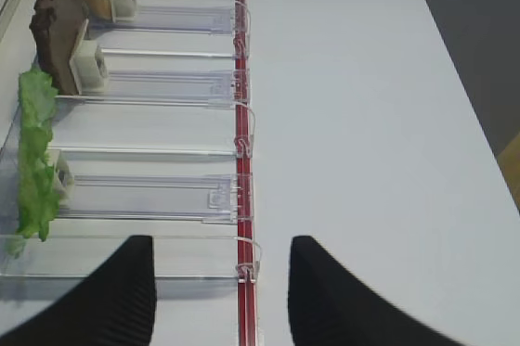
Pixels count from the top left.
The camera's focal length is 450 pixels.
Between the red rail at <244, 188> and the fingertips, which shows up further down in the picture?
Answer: The fingertips.
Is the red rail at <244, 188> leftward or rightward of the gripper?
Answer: Right.
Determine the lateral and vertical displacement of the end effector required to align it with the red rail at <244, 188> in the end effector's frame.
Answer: Right: 0.016 meters, down: 0.073 meters.
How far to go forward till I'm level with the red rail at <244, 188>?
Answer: 0.205 meters.
